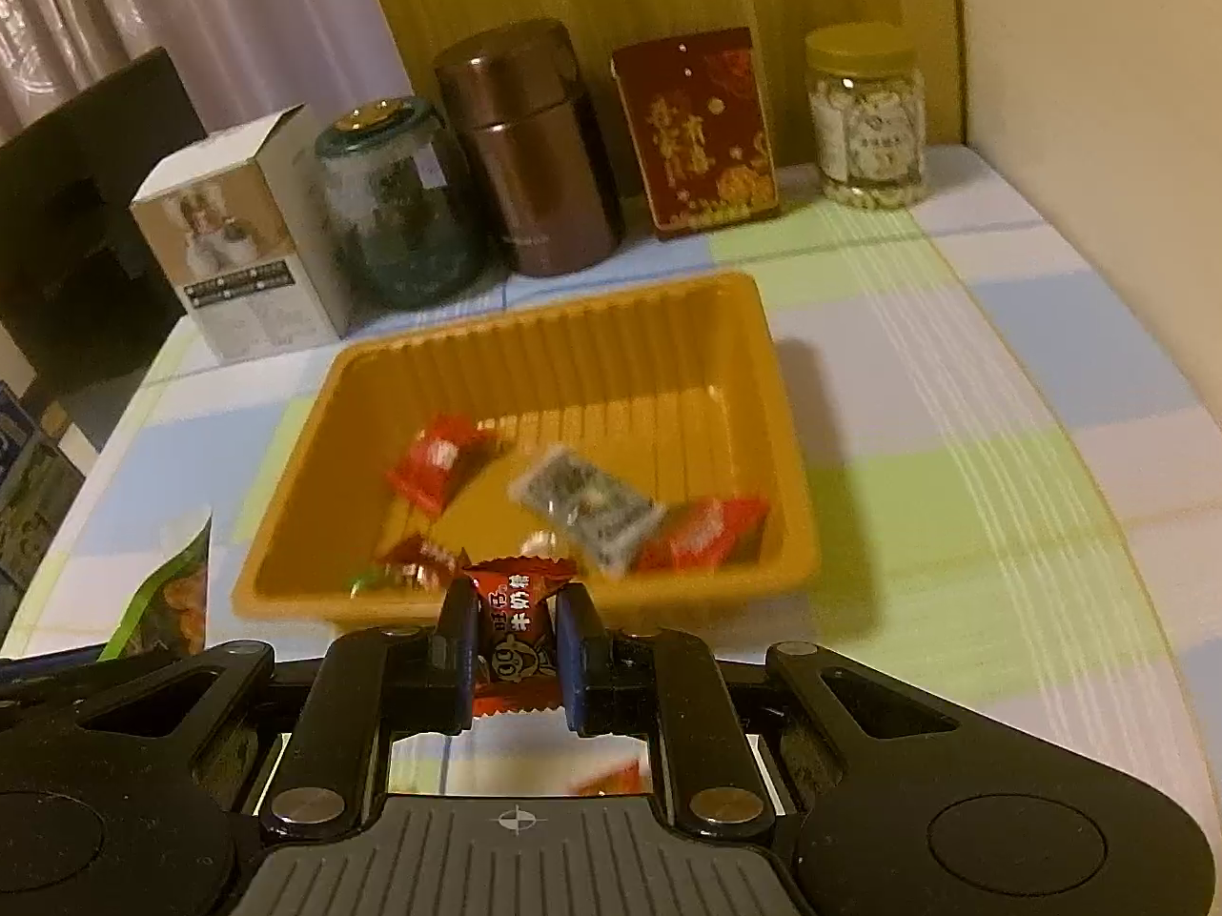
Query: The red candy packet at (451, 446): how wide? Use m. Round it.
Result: Approximately 0.04 m.
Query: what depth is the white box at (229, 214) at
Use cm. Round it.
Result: Maybe 51 cm.
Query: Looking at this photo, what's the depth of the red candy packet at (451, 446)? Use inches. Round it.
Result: I'd say 17 in.
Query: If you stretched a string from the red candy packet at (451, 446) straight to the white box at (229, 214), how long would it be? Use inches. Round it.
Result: Roughly 11 in in a straight line.
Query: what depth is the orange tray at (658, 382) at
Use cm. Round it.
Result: The orange tray at (658, 382) sits about 43 cm away.
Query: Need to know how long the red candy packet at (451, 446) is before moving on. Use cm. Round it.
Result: It comes to about 6 cm.
